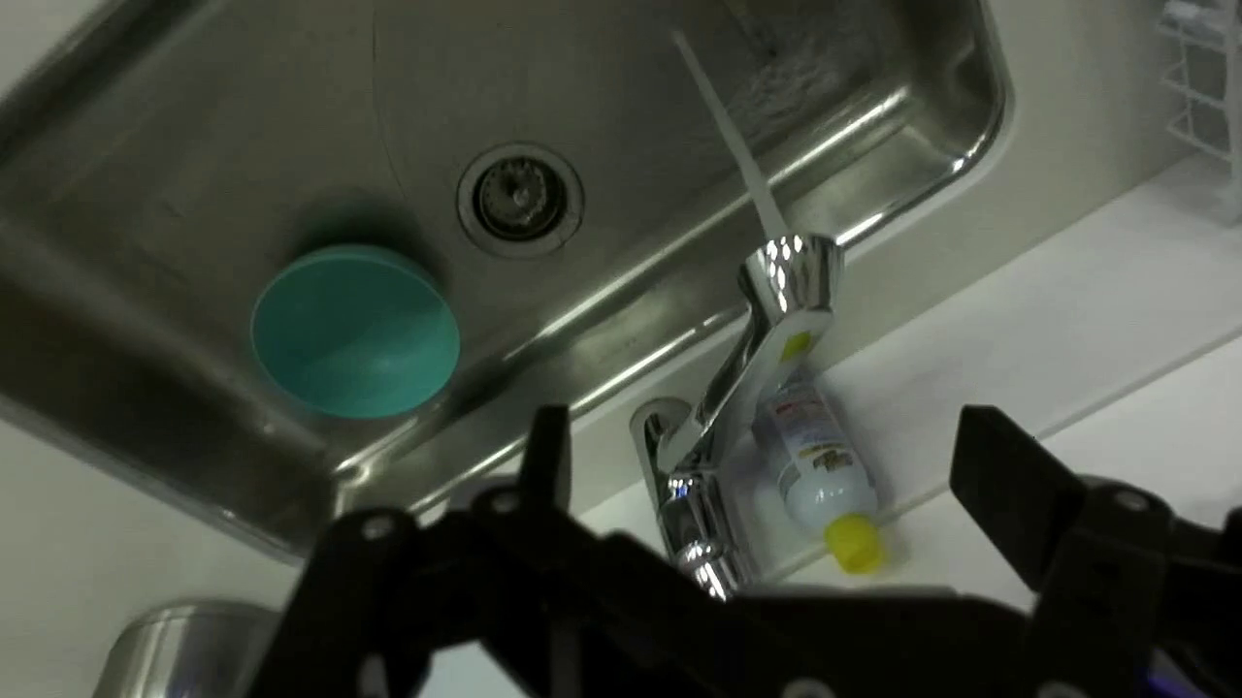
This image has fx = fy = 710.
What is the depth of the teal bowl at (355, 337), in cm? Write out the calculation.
Real size ≈ 16.9 cm
Edge pixels: (277, 384), (432, 284)
Size in the image = √((432 - 277)² + (384 - 284)²) = 184 px
Distance from the camera = focal length · real size / size in the image = 710 · 16.9 / 184 = 65.2 cm
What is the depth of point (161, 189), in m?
0.58
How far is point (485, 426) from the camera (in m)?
0.69
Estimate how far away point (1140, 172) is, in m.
0.57
